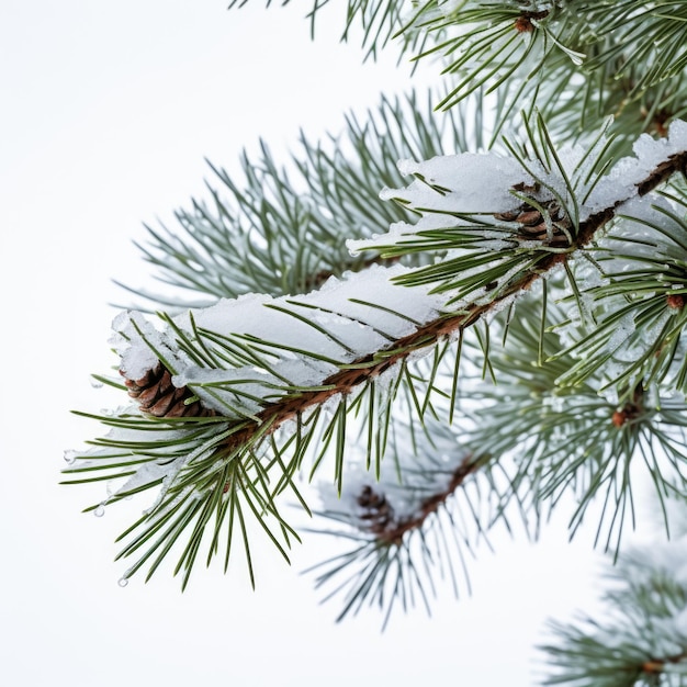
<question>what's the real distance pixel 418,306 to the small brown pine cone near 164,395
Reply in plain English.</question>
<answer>The 3D distance between pixel 418,306 and the small brown pine cone near 164,395 comes to 11.0 centimetres.</answer>
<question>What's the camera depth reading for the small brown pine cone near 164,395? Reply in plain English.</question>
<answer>The small brown pine cone near 164,395 appears at a camera distance of 49.0 centimetres.</answer>
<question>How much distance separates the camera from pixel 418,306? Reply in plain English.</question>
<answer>The camera is separated from pixel 418,306 by 51.8 centimetres.</answer>
